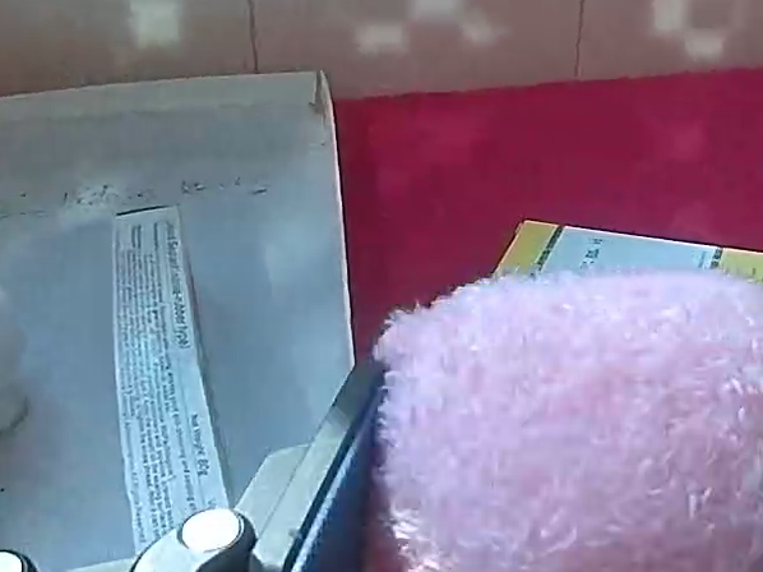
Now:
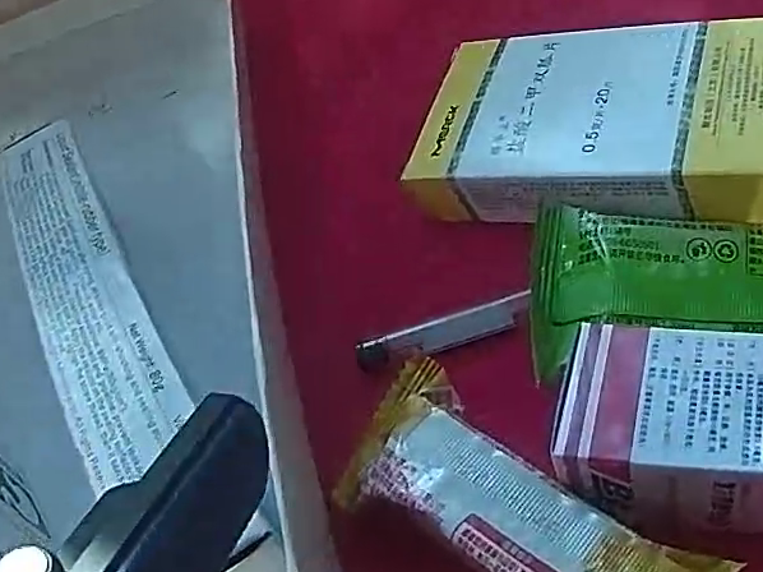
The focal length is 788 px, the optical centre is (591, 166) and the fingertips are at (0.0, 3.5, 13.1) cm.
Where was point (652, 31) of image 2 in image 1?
[679, 247]
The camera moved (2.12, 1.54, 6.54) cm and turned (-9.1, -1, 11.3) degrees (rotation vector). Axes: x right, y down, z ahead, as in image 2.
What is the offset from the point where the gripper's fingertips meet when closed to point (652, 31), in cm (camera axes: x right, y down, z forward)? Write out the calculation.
Same point in image 1: (679, 247)
Lens distortion: small
With the camera's turn undone = (679, 247) rotated by (9.1, 1, -11.3) degrees = (695, 102)
Parallax in y = 102 - 31 = 71 px
Pixels from centre = 102 - 166 = -64 px
Depth = (focal length × move down - pixels from centre × move ahead) / parallax = (788 × 1.54 - (-64) × 6.54) / 71 = (1213.52 - (-418.56)) / 71 = 1632.08 / 71 = 23.0 cm
Right of the camera = (x - centre x) × depth / focal length = (652 - 591) × 23.0 / 788 = 1.8 cm
Down from the camera = (y - centre y) × depth / focal length = (31 - 166) × 23.0 / 788 = -3.9 cm
From the fingertips = (right, down, depth) - fingertips = (1.8, -3.9, 23.0) - (0.0, 3.5, 13.1) = (1.8, -7.4, 9.9) cm
Between the fingers? no
